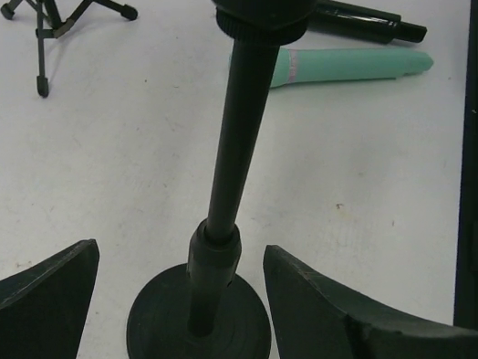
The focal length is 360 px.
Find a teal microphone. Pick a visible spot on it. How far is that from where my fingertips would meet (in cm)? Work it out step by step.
Where the fingertips would meet: at (178, 251), depth ≈ 14.9 cm
Teal microphone: at (359, 64), depth ≈ 40.5 cm
Ahead = object depth − fingertip depth = 40.5 − 14.9 = 25.6 cm
Right of the fingertips ≈ 19.8 cm
Down from the fingertips ≈ -18.3 cm
Straight-line distance = √(ahead² + right² + down²) = √(25.6² + 19.8² + (-18.3)²) = 37.2 cm
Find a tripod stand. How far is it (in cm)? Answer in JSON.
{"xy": [51, 10], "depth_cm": 42.0}
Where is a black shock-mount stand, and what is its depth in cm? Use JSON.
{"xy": [199, 333], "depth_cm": 26.7}
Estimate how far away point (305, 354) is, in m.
0.096
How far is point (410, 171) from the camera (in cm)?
35.8
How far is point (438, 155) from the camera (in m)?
0.367
